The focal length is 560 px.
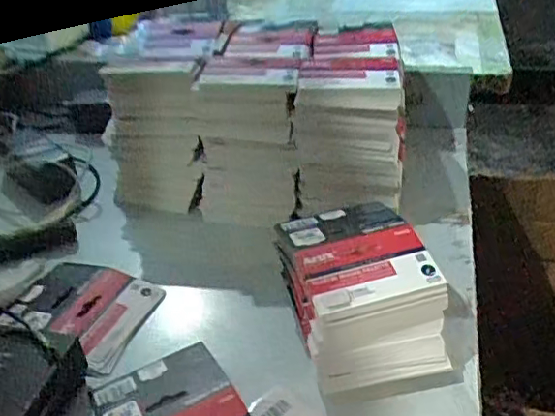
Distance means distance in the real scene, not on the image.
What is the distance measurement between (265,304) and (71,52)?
0.596 metres

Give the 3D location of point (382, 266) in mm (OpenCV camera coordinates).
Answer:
(80, 45, 431)

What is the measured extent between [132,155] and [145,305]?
0.645ft

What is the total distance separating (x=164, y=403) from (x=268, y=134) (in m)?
0.280

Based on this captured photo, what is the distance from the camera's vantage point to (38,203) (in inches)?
26.95

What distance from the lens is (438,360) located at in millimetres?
432

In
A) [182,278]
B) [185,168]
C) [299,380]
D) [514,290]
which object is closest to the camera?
[299,380]

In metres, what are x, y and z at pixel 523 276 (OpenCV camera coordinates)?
(0.407, 0.113, 0.930)

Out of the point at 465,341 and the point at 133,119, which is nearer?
the point at 465,341

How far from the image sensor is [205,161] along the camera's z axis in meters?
0.627

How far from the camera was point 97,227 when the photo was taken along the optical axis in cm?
64.5

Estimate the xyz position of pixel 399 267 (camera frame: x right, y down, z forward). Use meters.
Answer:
(0.093, 0.046, 0.430)

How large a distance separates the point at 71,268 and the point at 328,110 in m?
0.304

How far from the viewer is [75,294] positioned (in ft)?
1.741

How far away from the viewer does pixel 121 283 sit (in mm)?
538

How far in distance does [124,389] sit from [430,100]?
52.7 centimetres

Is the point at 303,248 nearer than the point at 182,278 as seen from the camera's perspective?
Yes

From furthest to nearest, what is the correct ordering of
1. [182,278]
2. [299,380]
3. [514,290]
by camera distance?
[514,290] > [182,278] > [299,380]

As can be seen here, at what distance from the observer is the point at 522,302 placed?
93.5 cm

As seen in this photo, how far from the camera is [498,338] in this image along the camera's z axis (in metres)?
0.937

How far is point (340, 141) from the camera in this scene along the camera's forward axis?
56.5cm

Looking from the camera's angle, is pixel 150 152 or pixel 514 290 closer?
pixel 150 152

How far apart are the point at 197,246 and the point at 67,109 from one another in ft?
1.208
